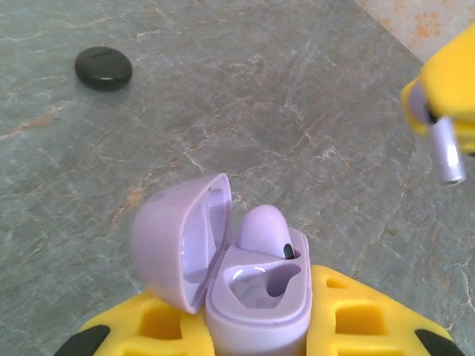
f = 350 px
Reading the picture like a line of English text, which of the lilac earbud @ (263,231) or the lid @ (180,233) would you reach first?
The lid.
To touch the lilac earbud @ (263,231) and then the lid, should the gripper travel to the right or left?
Left.
